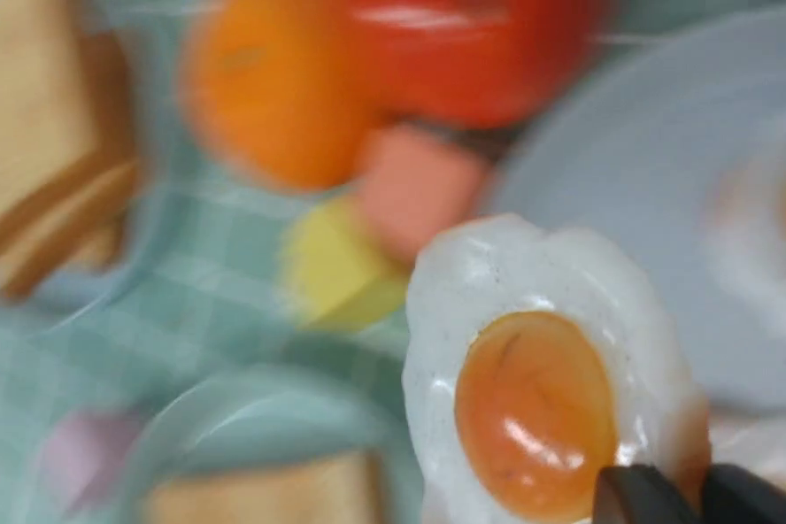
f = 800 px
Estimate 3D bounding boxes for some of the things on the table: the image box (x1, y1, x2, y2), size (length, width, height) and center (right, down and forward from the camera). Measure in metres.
yellow block: [282, 196, 409, 331], [0.039, 0.035, 0.040], [-0.013, 0.003, 0.289] m

